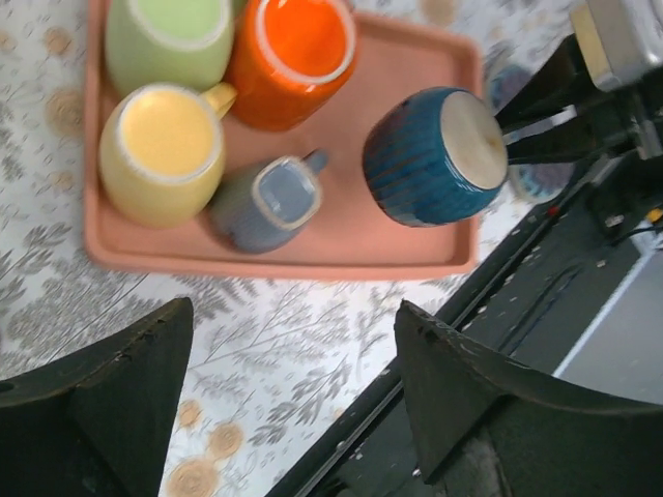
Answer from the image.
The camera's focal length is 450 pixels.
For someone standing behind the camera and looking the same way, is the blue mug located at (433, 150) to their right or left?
right
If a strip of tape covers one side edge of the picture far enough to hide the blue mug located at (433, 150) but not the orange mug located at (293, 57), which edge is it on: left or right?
right
